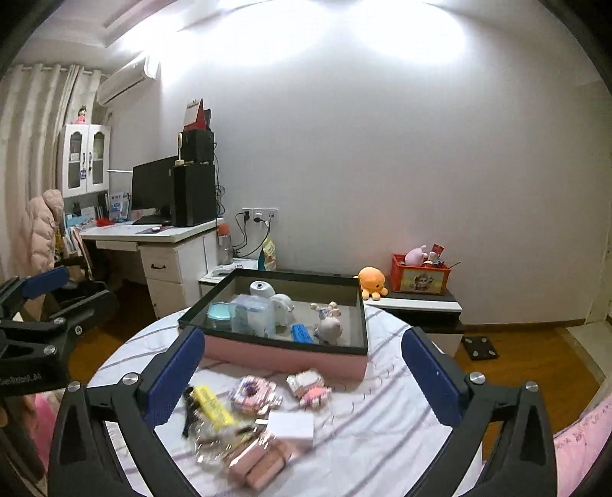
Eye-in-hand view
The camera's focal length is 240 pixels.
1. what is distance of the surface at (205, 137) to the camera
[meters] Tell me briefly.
From where the picture was taken, the surface at (205, 137) is about 1.204 meters away.
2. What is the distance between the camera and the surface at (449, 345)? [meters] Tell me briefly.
Relative to the camera, the surface at (449, 345) sits at a depth of 1.076 meters.
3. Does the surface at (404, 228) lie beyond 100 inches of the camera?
no
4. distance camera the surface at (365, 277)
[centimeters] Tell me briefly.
The depth of the surface at (365, 277) is 117.5 centimeters.
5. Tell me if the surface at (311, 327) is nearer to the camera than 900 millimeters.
yes
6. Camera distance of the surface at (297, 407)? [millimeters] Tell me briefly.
The range from the camera to the surface at (297, 407) is 247 millimeters.
